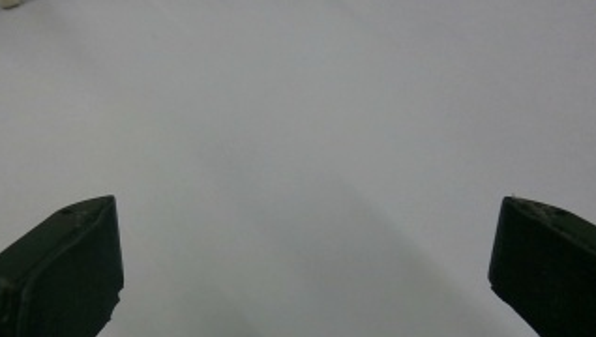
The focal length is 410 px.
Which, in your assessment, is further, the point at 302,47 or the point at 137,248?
the point at 302,47

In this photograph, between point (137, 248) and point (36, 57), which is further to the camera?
point (36, 57)

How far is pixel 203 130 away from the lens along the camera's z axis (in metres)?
0.21

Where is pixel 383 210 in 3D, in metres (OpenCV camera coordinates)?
(0.041, 0.021, 0.199)

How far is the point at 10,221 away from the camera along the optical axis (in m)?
0.17

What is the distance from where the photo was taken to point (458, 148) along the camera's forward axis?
0.749 feet

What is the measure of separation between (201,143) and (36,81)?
0.321ft

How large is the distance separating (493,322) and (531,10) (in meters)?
0.24

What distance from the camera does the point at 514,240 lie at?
87 mm

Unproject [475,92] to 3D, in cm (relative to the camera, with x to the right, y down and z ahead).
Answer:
(10.6, -4.6, 25.5)

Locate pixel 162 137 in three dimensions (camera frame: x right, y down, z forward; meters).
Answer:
(-0.069, -0.016, 0.203)

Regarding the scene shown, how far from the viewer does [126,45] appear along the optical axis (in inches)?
9.26

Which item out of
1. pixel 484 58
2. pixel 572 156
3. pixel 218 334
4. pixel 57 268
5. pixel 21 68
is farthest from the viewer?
pixel 484 58

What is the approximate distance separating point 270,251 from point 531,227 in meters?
0.12

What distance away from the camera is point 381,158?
8.52 inches

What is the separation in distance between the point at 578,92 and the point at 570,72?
0.02m

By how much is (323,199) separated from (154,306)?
3.53 inches

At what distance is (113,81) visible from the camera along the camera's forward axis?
0.22 m

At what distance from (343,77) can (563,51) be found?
160mm

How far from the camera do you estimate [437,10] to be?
297 millimetres

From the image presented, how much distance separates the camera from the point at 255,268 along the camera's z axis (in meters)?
0.17

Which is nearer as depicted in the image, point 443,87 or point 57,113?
point 57,113

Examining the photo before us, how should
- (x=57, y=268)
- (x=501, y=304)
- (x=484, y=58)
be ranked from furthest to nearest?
(x=484, y=58)
(x=501, y=304)
(x=57, y=268)
